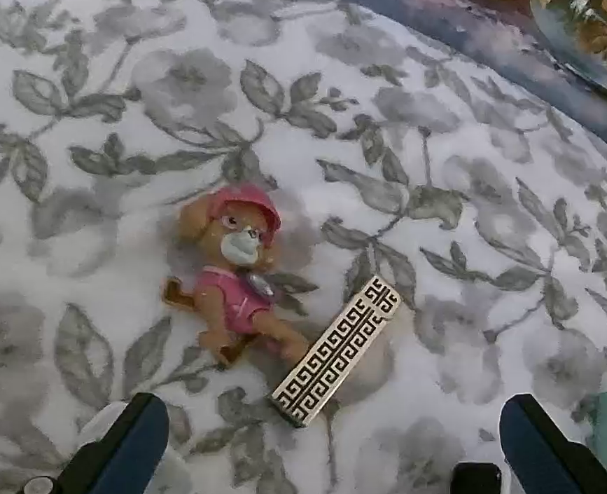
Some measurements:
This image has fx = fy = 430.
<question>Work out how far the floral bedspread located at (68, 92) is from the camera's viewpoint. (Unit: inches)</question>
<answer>About 8.9 inches.</answer>
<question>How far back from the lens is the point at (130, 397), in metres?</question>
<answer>About 0.167 metres.</answer>
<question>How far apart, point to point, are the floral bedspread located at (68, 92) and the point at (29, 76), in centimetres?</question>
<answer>About 3.8 centimetres.</answer>
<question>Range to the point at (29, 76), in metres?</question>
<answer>About 0.225 metres.</answer>
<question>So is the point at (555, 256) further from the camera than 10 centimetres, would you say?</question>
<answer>Yes.</answer>
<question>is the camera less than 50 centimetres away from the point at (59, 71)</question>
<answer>Yes.</answer>
